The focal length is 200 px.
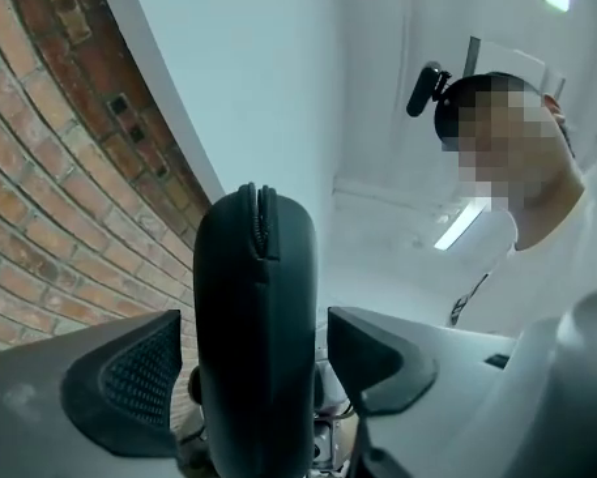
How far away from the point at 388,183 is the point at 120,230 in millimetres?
2510

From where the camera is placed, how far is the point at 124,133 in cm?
27.6

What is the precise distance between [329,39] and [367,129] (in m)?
1.071

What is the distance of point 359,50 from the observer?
46.55 inches

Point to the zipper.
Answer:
(256, 208)

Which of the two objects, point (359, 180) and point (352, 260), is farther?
point (352, 260)

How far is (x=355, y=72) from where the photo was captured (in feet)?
4.433

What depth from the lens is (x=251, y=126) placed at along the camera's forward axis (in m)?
0.479

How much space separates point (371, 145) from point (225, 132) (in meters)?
1.942

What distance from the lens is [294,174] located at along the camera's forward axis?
91.0 cm

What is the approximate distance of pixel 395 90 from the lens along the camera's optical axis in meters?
1.387

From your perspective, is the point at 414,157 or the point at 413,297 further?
the point at 413,297

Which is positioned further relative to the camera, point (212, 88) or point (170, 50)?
point (212, 88)

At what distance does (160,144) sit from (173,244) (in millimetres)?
299

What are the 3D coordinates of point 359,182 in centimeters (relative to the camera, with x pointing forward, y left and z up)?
(201.7, -65.0, 57.5)

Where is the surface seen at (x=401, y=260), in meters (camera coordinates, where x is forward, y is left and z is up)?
(3.143, -1.660, -0.363)

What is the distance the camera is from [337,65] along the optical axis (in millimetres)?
1101

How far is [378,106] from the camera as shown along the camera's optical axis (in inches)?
61.26
